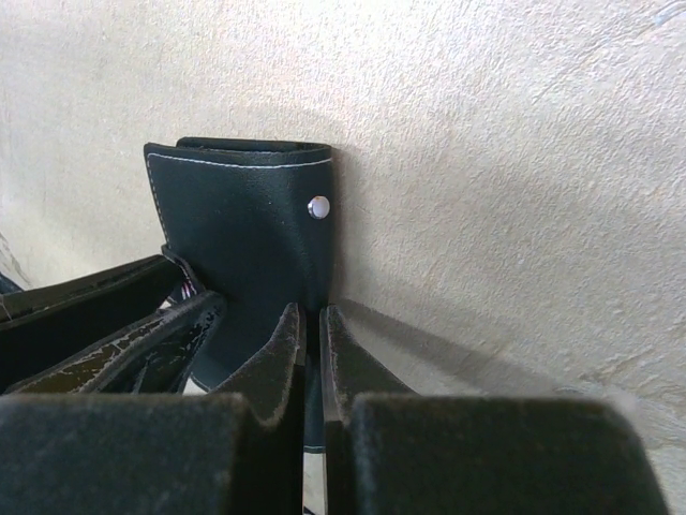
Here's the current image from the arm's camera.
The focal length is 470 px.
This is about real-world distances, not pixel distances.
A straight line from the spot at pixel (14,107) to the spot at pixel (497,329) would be 25.2 centimeters long.
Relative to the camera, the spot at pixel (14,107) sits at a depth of 22.9 centimeters.
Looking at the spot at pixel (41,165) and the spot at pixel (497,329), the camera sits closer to the spot at pixel (497,329).
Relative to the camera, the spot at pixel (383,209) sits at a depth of 13.6 centimeters.
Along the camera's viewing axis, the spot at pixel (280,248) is 14.2 centimeters out.
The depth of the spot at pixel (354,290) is 15.3 centimeters.
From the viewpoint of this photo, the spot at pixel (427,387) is 15.2 centimeters away.
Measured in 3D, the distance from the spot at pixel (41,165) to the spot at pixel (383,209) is 20.0 centimeters.
